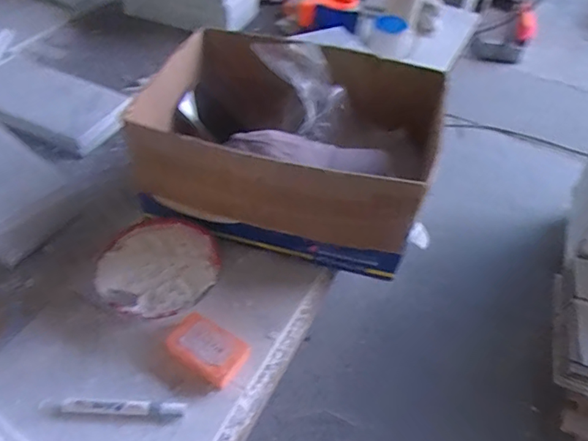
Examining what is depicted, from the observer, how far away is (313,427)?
1358mm

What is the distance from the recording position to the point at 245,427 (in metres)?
0.610

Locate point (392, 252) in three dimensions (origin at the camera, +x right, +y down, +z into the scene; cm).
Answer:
(13.8, 4.5, 69.1)

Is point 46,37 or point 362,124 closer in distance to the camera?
point 362,124

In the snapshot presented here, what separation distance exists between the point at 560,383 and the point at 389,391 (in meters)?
0.482

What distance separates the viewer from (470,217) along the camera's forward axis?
75.94 inches

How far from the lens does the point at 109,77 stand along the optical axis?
1226 millimetres

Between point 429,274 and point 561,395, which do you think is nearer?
point 561,395

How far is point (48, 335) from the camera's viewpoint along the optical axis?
0.658 meters

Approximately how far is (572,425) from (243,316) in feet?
3.716

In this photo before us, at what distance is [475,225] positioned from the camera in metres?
1.897

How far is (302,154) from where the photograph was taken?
0.668 m

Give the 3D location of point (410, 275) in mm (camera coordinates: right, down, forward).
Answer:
(414, 197, 1754)

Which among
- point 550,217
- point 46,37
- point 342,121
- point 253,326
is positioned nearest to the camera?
point 253,326

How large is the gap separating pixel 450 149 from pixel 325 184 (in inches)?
68.65

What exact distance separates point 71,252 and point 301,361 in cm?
90.2

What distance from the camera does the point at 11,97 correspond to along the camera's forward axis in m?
1.054

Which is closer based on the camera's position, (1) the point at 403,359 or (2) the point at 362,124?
(2) the point at 362,124

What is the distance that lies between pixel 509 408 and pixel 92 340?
124.4cm

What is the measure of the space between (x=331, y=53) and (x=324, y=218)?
0.285 metres

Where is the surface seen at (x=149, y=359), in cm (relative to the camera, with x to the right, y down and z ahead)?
(-18.6, 17.9, 63.3)

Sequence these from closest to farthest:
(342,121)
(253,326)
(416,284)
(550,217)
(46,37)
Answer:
(253,326)
(342,121)
(46,37)
(416,284)
(550,217)

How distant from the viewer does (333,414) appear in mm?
1388
